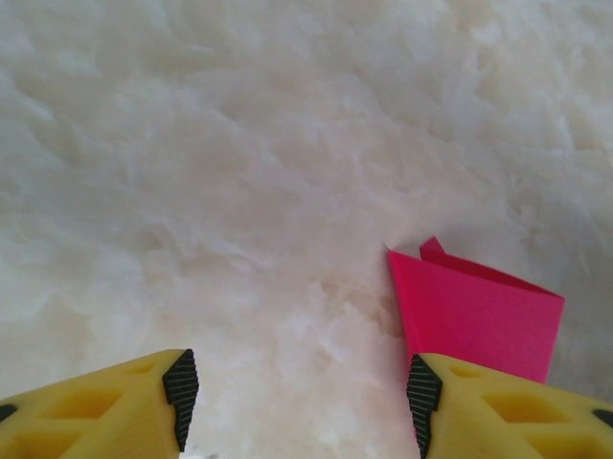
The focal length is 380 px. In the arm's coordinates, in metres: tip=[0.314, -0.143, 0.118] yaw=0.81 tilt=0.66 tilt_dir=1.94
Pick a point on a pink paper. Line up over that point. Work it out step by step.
Pink paper: pixel (466, 311)
Going straight down, the gripper lands at: (237, 325)
Offset right in the image: about 0.112 m
Offset up in the image: about 0.007 m
Image right, in the arm's axes = (cos(yaw), sin(yaw)) = (cos(0.81), sin(0.81)) = (0.689, 0.724)
Image up, in the arm's axes = (-sin(yaw), cos(yaw)) = (-0.724, 0.689)
Move = offset right * image right + offset up * image up = 0.112 * (0.689, 0.724) + 0.007 * (-0.724, 0.689) = (0.072, 0.086) m
Goal = tip + move = (0.314, -0.143) + (0.072, 0.086) = (0.386, -0.057) m
Distance to move = sqrt(0.072^2 + 0.086^2) = 0.112 m
Lined up before the move (within 0.02 m)? 0.112 >= 0.02, so no
